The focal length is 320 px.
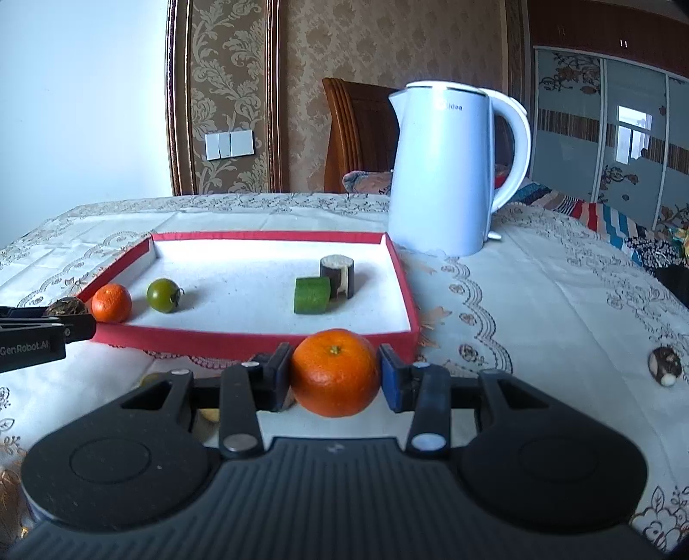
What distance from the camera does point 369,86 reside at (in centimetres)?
130.6

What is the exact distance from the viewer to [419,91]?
368mm

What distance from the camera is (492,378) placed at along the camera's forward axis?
0.08m

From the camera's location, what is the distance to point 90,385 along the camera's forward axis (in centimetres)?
19.8

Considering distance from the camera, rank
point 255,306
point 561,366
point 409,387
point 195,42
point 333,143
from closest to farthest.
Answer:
point 409,387 < point 561,366 < point 255,306 < point 195,42 < point 333,143

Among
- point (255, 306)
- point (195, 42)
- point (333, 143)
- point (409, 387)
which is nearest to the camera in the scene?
point (409, 387)

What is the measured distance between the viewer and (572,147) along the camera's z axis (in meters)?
2.53

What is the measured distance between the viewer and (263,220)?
1.777ft

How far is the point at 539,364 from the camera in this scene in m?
0.23

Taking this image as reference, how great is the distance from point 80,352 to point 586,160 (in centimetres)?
385.2

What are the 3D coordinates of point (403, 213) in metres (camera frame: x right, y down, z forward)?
(0.099, -0.082, 0.441)

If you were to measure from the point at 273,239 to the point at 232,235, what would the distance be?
0.181 ft

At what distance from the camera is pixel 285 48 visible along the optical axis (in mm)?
1042

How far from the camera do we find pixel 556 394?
195 mm

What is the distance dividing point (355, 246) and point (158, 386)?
332 millimetres

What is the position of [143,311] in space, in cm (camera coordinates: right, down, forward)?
(-19.9, 4.1, 29.3)

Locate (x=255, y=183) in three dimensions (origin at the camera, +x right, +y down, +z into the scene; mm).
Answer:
(-292, -331, 1152)

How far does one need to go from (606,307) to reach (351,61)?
140.9 centimetres

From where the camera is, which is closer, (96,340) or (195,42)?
(96,340)

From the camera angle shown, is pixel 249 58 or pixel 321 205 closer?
pixel 321 205

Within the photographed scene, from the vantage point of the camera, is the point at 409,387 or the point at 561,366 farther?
the point at 561,366

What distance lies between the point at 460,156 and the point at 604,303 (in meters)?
0.28

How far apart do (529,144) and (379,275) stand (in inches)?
11.56
